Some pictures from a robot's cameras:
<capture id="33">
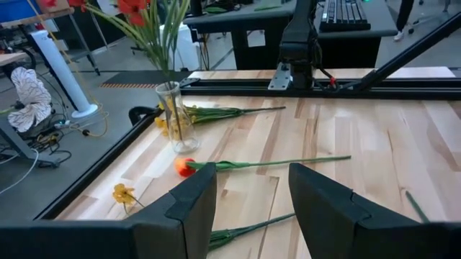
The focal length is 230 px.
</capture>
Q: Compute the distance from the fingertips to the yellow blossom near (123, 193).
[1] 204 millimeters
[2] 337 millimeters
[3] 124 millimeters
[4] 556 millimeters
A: 2
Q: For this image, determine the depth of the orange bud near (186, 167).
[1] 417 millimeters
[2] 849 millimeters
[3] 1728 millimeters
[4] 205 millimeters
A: 1
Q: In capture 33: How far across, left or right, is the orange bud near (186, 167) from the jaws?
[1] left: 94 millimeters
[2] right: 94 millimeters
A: 1
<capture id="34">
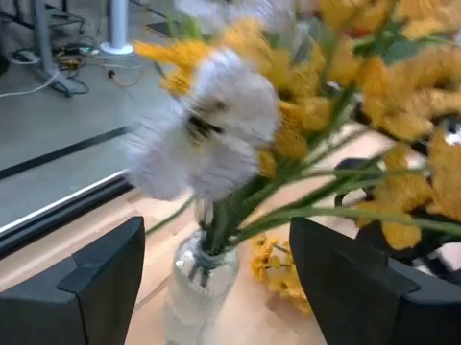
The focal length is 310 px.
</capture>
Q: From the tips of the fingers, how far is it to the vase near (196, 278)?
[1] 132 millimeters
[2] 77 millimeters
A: 1
